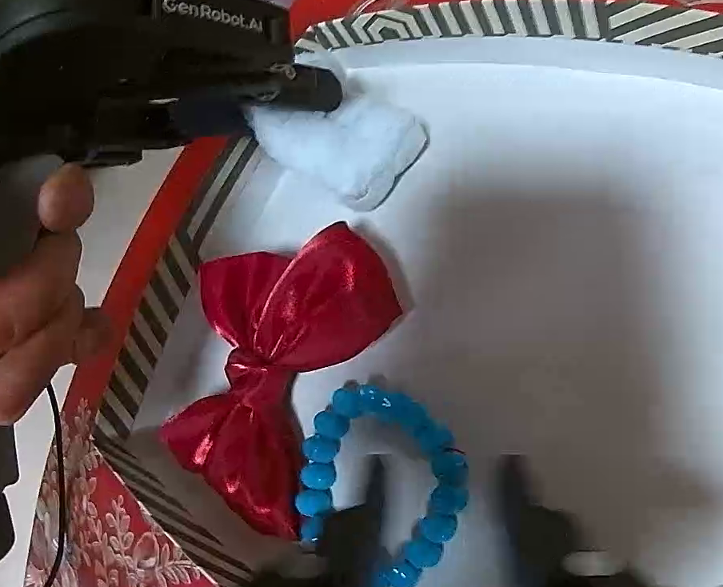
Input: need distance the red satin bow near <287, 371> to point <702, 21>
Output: 19.2 cm.
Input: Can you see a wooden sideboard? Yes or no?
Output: No.
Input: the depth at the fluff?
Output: 18.0 cm.
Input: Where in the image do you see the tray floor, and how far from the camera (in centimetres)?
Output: <671, 259>, 12.7 cm
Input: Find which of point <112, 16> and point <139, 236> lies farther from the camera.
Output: Point <139, 236>.
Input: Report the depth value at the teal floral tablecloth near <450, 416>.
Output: I'd need a view that shows the teal floral tablecloth, and this one doesn't.
